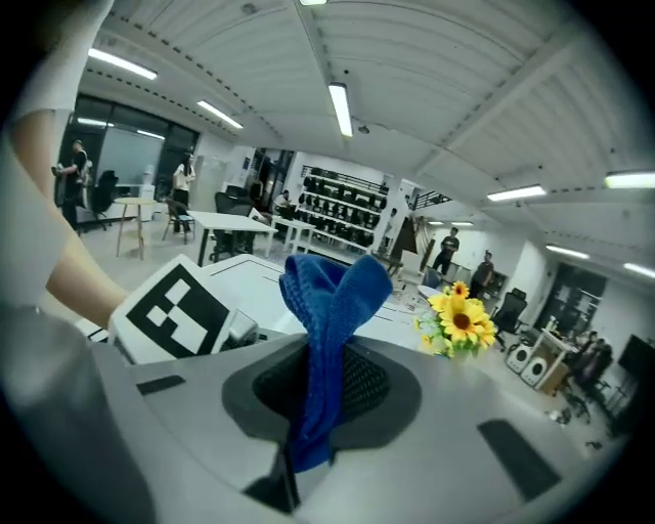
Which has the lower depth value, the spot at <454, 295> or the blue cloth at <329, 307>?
The blue cloth at <329, 307> is nearer the lens.
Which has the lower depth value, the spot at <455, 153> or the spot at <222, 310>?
The spot at <222, 310> is nearer the lens.
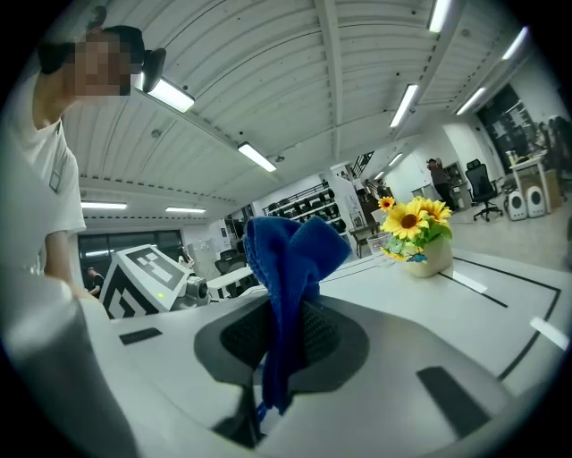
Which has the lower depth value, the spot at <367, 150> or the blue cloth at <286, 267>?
The blue cloth at <286, 267> is nearer the lens.
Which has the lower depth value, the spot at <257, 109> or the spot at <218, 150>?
The spot at <257, 109> is nearer the lens.
